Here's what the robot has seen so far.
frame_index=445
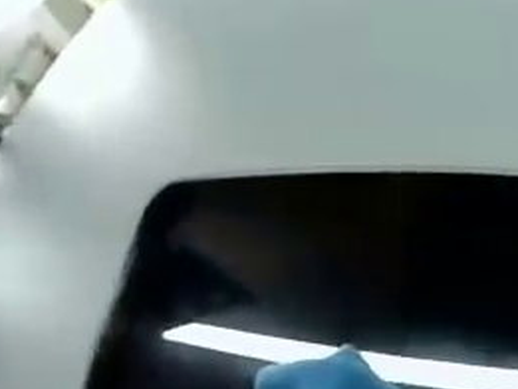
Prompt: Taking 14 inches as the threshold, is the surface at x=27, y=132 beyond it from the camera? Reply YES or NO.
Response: YES.

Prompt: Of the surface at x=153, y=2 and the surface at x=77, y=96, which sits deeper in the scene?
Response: surface at x=153, y=2

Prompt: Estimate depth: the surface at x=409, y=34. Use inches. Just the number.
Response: 9.5

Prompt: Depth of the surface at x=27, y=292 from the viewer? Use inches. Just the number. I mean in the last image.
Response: 11.8

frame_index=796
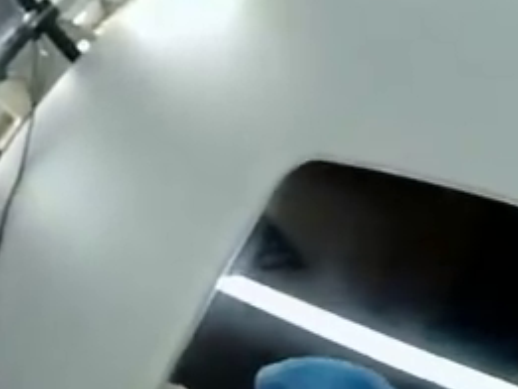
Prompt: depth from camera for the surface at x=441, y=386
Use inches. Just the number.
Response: 4.7

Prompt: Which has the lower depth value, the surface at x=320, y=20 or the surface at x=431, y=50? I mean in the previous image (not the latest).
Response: surface at x=431, y=50

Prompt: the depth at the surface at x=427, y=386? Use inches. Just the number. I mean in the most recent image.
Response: 4.8

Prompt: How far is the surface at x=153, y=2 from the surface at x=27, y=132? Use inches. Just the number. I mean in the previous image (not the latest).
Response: 10.0

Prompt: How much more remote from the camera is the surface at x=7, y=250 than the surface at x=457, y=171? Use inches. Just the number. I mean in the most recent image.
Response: 7.4

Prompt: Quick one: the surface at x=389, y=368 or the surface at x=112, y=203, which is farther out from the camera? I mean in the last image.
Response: surface at x=112, y=203

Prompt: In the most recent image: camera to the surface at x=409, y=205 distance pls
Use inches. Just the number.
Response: 6.6

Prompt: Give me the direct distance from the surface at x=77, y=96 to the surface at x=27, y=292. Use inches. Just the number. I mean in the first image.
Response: 10.8

